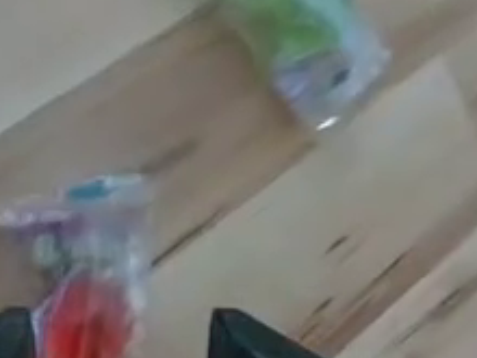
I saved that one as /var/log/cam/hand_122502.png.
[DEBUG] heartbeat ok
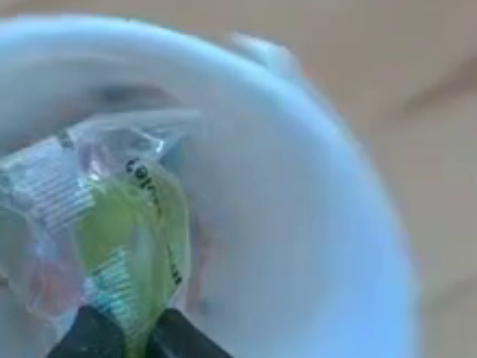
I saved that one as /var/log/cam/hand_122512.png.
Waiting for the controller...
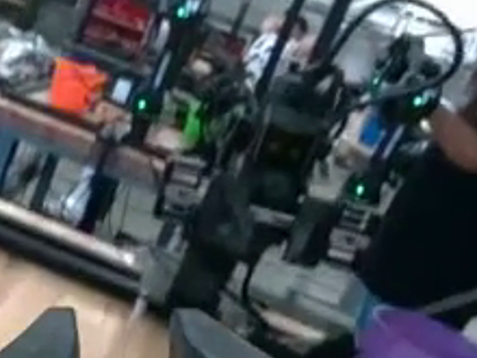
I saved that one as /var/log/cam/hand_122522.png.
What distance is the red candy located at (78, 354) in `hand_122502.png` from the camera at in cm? 14.2 cm
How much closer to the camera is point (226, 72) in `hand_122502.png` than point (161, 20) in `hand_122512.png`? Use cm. 7.1 cm
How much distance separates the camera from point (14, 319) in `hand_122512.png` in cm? 23.6 cm
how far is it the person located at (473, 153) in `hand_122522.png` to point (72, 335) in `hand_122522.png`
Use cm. 186.5 cm
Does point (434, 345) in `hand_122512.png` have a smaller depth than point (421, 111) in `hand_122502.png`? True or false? False
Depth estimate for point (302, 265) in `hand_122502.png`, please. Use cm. 17.5 cm
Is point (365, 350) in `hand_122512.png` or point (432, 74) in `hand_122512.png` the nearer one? Point (365, 350) in `hand_122512.png`
